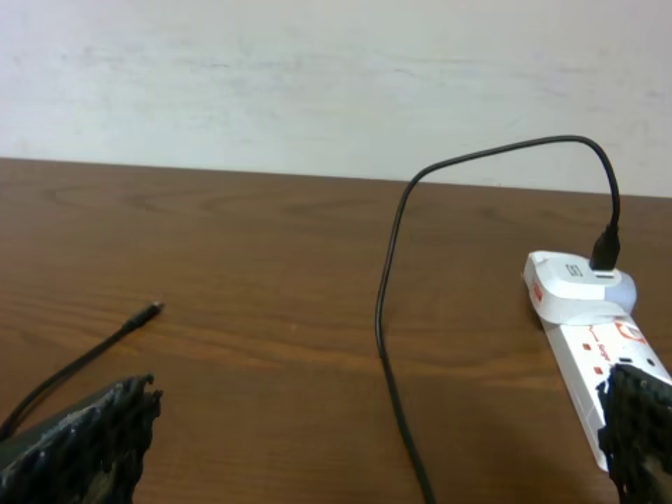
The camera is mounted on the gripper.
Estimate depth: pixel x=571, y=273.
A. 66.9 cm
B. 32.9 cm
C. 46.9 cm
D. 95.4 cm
B. 32.9 cm
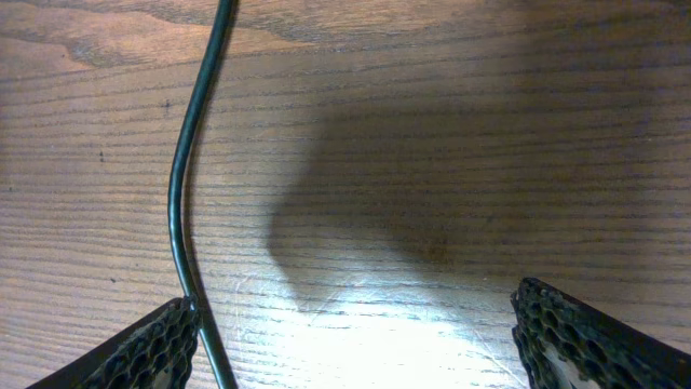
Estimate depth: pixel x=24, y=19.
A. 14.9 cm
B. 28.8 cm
A. 14.9 cm
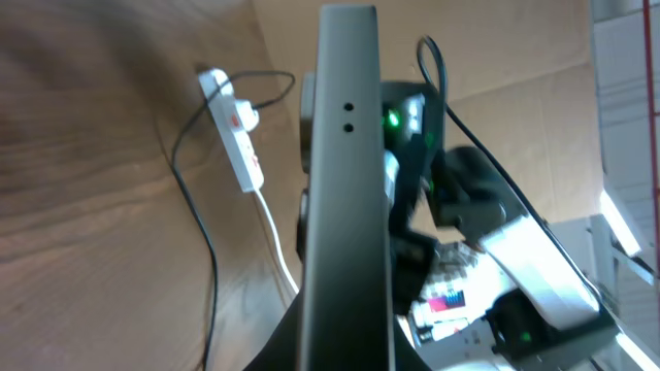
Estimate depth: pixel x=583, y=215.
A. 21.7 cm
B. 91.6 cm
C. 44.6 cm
B. 91.6 cm
